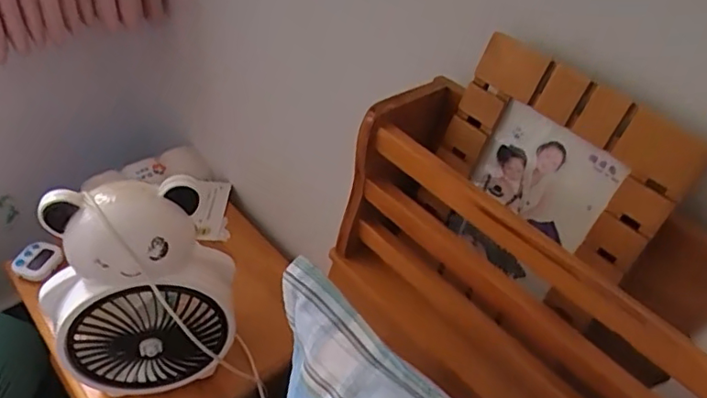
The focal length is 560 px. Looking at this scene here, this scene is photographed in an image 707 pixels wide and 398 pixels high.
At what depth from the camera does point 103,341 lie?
0.67m

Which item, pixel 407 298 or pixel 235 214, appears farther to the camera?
pixel 235 214

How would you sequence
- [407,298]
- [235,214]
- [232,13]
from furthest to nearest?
[235,214] → [232,13] → [407,298]

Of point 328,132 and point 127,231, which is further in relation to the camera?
point 328,132

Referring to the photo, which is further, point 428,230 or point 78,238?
point 78,238

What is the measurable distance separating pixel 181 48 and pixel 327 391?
0.70 m

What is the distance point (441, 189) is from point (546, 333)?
0.442 feet

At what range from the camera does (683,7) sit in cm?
45.2

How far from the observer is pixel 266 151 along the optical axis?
102.2cm

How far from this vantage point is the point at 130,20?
89.5cm

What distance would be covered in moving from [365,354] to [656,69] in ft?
1.37

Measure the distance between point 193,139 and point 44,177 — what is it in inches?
12.19

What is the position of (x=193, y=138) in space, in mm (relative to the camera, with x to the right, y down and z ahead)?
(-304, -116, 1075)

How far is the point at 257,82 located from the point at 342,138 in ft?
0.53

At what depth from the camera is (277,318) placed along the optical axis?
884 millimetres

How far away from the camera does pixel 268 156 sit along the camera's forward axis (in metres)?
1.03

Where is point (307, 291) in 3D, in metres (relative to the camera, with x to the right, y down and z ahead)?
(-0.035, 0.071, 0.431)

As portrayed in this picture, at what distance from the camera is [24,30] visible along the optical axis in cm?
82.7

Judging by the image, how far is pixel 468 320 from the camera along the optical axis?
49.4 cm

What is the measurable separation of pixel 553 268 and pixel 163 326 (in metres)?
0.47

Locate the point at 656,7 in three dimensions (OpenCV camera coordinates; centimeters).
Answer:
(23.6, -14.9, 44.6)

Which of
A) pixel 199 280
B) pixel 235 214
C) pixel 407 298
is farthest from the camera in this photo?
pixel 235 214

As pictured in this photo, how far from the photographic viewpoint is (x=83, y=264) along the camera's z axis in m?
0.61
